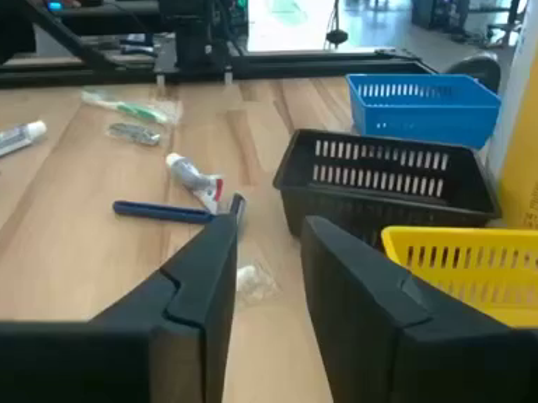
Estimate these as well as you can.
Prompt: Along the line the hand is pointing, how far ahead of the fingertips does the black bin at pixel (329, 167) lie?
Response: 30.4 cm in the pointing direction.

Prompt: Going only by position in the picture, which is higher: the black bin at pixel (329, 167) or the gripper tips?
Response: The black bin at pixel (329, 167) is higher in the picture.

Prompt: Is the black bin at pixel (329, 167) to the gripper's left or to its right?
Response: Right, that's it.

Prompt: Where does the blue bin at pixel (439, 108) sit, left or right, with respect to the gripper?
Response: I'd say right.

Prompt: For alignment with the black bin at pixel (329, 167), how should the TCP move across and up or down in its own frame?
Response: Shift 7.9 cm right and 10.7 cm down.

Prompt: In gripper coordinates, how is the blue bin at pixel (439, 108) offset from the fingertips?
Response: You'd move 20.8 cm right, 6.9 cm down and 37.8 cm forward.

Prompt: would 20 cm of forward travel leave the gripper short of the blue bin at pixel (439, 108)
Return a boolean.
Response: True

